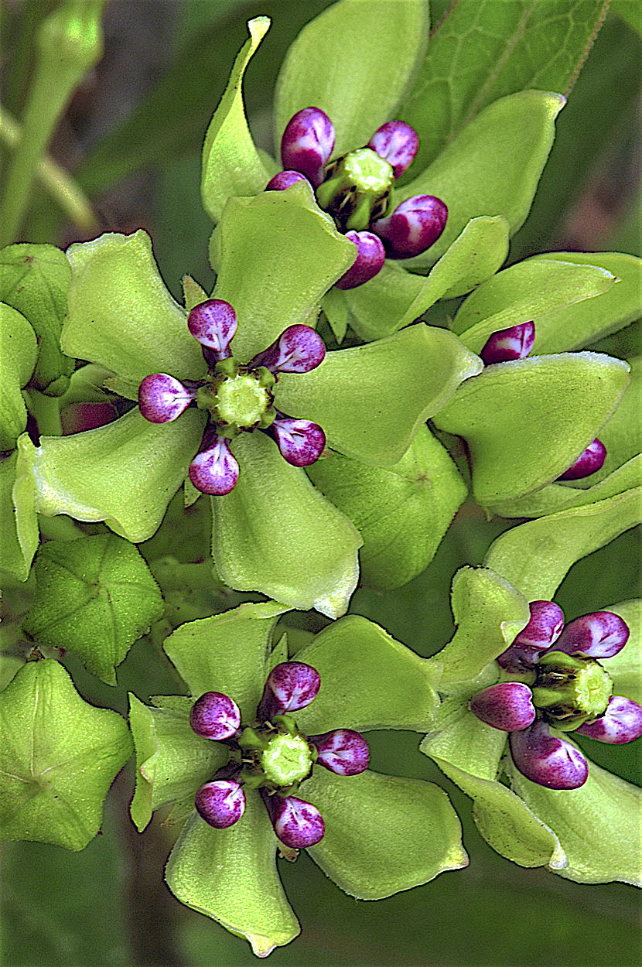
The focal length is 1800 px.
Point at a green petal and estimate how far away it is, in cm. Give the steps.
Location: (380, 391)
Edge pixels: (293, 416), (475, 356)
Apparent span = √((475 − 293)² + (416 − 356)²) = 192 px
Real span ≈ 1.2 cm
Distance from the camera = focal length × real span ÷ apparent span = 1800 × 1.2 ÷ 192 = 11.2 cm
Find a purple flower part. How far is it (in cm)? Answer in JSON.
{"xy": [309, 143], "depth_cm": 12.6}
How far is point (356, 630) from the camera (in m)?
0.11
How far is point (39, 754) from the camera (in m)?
0.11
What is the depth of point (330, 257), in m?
0.12
